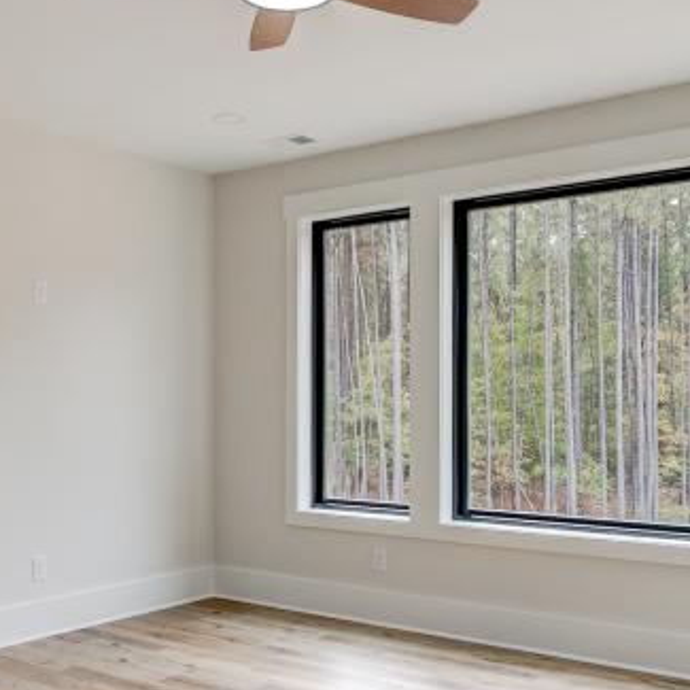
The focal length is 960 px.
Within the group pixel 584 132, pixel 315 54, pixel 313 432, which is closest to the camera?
pixel 315 54

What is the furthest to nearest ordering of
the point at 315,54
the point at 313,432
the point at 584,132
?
the point at 313,432
the point at 584,132
the point at 315,54

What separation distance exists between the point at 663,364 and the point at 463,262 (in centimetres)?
114

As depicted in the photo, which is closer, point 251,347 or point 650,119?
point 650,119

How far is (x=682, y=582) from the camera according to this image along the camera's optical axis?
14.1 ft

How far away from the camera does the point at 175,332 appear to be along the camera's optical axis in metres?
5.62

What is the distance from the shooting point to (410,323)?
5.16 meters

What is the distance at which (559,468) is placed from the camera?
15.8 feet

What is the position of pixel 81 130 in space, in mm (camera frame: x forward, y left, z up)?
(4906, 1354, 1098)

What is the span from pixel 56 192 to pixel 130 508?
1.77 metres

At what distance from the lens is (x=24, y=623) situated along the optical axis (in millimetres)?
4577

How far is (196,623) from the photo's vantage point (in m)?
5.03

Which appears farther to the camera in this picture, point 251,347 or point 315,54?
point 251,347

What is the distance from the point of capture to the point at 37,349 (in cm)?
477

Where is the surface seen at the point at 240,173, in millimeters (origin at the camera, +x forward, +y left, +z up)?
(5835, 634, 1030)

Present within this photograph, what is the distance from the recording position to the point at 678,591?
429 cm

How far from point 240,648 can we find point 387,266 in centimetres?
221

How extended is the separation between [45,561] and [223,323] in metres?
1.85

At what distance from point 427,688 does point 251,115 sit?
2761 mm

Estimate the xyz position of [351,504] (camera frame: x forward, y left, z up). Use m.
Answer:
(5.45, -0.03, -0.91)

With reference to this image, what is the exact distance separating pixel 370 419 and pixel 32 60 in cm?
261

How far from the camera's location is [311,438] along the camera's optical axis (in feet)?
18.2
